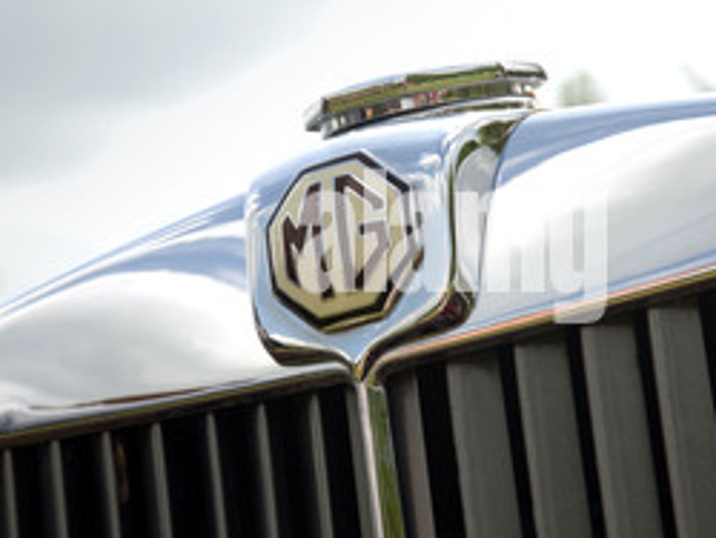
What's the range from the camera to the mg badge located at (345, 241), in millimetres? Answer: 696 mm
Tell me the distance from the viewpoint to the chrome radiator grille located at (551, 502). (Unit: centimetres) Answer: 68.0 cm
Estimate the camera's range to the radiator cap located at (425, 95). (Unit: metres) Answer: 0.746 m
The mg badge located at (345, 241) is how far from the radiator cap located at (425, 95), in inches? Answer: 3.0 in
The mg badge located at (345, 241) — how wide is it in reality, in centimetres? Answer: 5.7 cm
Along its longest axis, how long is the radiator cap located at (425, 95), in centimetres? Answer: 8.6 cm
